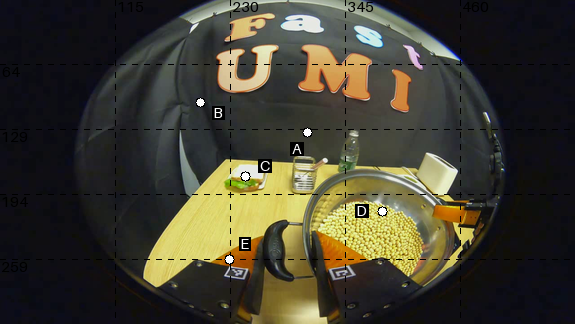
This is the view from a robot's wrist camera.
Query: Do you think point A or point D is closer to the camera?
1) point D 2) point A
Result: 1)
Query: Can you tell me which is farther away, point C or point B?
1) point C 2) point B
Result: 2)
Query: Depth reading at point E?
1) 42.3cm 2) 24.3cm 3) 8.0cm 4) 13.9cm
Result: 3)
